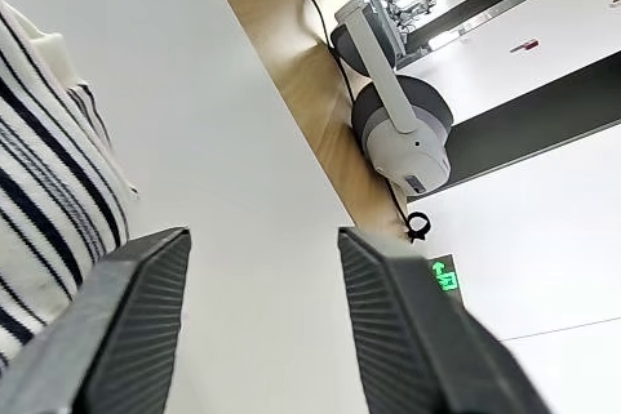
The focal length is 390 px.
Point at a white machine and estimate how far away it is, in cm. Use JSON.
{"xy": [403, 119], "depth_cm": 45.1}
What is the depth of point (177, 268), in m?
0.095
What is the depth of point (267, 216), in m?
0.243
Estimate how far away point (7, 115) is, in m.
0.114
